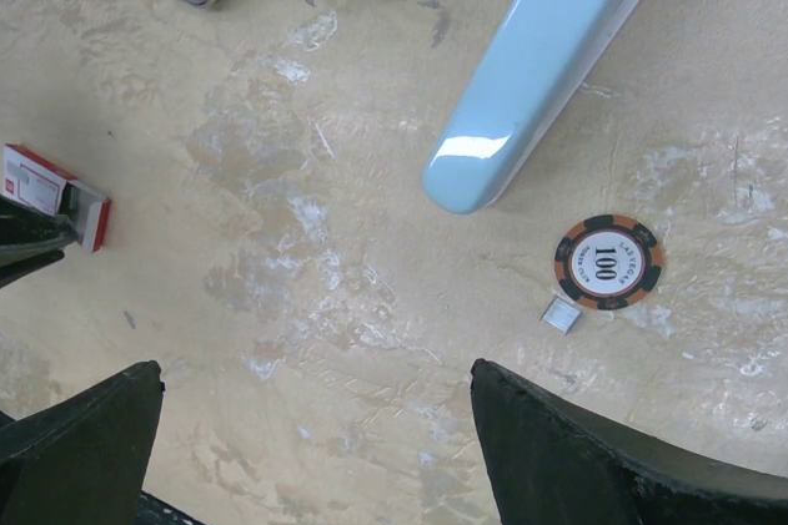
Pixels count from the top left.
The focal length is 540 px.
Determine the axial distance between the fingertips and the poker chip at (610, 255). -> 8.5 centimetres
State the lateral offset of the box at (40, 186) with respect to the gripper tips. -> left by 19.2 centimetres
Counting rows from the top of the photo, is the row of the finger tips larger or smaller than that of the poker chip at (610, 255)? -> larger
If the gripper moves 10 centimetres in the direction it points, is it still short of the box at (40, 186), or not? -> yes
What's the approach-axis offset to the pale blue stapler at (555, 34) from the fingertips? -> 9.9 centimetres
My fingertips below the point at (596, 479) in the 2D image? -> no
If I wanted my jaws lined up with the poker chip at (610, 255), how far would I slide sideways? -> right by 12.2 centimetres
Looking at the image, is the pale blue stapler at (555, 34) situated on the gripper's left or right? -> right
